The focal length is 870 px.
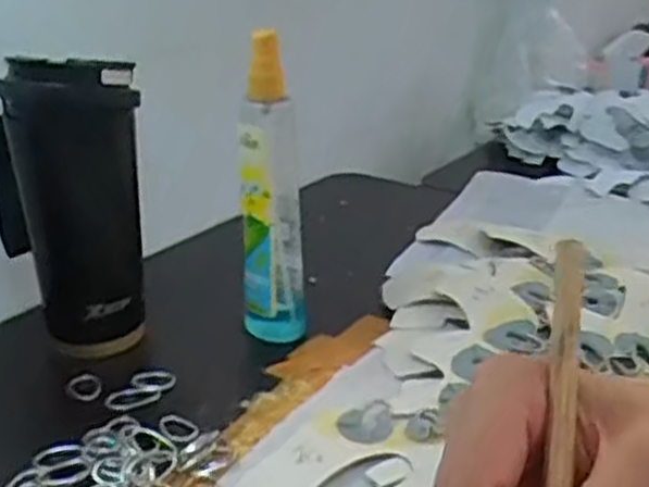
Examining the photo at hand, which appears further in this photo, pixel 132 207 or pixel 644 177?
pixel 644 177

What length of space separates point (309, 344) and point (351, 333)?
0.032 m

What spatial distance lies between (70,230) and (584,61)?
999 mm

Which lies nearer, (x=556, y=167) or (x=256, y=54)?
(x=256, y=54)

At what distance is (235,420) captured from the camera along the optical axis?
540mm

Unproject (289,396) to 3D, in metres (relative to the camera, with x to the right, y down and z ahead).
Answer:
(-0.023, 0.100, 0.571)

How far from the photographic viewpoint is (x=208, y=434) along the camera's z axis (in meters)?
0.505

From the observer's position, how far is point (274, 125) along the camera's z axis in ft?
1.971

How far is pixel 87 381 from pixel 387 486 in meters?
0.230

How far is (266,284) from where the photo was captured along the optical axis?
2.034ft

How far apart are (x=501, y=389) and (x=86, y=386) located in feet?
1.282

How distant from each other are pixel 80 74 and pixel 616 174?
0.642 metres

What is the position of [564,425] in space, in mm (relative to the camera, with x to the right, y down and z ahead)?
(70, 53, 252)

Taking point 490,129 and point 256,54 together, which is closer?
point 256,54

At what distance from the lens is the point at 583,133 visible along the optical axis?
1.050 m

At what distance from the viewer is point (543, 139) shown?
1.068m

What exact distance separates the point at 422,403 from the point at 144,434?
6.62 inches

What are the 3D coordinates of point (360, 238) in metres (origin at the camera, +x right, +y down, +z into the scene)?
(0.036, -0.005, 0.872)

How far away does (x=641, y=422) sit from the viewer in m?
0.244

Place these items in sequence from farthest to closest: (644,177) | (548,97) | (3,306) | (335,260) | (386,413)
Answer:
(548,97) → (644,177) → (335,260) → (3,306) → (386,413)

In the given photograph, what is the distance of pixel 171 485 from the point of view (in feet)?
1.573

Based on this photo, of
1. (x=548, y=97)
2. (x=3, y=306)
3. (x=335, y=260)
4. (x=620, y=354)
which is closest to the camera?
(x=620, y=354)

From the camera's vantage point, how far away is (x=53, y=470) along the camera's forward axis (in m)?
0.489
